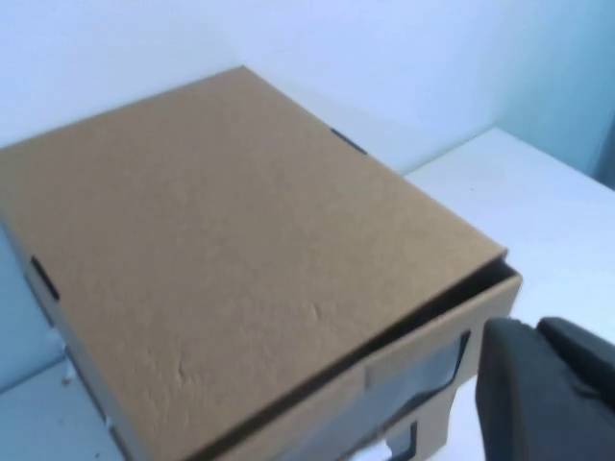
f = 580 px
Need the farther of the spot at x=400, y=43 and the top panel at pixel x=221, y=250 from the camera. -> the spot at x=400, y=43
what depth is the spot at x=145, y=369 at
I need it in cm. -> 34.6 cm
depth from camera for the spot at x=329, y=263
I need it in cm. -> 40.7 cm
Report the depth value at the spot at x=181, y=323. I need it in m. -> 0.369 m
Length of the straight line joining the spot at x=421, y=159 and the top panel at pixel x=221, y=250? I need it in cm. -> 56.1 cm
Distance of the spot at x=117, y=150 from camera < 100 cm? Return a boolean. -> true
